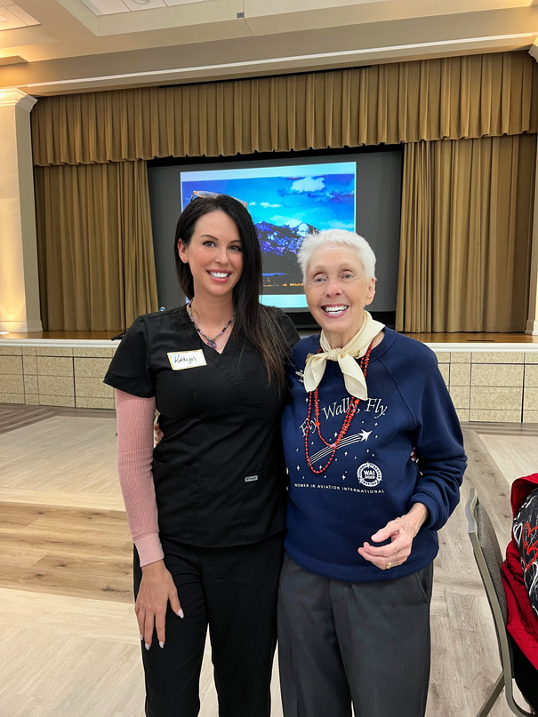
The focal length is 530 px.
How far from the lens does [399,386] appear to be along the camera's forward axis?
43.9 inches

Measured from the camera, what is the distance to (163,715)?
1178 mm

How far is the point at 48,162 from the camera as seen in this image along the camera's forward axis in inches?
302

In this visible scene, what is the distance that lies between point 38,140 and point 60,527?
6.57m

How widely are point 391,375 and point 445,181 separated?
6.21 m

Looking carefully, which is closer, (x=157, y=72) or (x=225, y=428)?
(x=225, y=428)

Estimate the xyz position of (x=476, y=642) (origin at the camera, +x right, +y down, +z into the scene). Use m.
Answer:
(0.78, 1.08, 2.00)

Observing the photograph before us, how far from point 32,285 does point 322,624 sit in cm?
768

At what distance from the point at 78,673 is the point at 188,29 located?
614cm

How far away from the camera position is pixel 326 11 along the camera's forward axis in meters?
5.46

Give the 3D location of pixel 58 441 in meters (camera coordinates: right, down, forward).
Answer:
(-1.90, 0.74, 4.75)

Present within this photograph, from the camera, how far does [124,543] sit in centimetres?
286

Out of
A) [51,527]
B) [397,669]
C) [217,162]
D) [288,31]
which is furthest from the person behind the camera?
[217,162]

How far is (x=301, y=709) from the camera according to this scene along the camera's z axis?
116 centimetres

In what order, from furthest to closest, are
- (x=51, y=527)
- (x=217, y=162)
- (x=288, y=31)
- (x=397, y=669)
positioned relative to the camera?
(x=217, y=162)
(x=288, y=31)
(x=51, y=527)
(x=397, y=669)

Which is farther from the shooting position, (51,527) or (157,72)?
(157,72)

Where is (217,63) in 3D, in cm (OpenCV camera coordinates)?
(-63, -360, 644)

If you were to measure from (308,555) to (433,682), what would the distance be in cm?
107

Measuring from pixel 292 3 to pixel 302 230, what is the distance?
8.48 feet

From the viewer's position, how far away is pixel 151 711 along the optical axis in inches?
47.6

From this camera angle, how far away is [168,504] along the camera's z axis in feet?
4.02

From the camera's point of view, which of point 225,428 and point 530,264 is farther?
point 530,264

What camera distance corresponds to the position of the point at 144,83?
687 cm
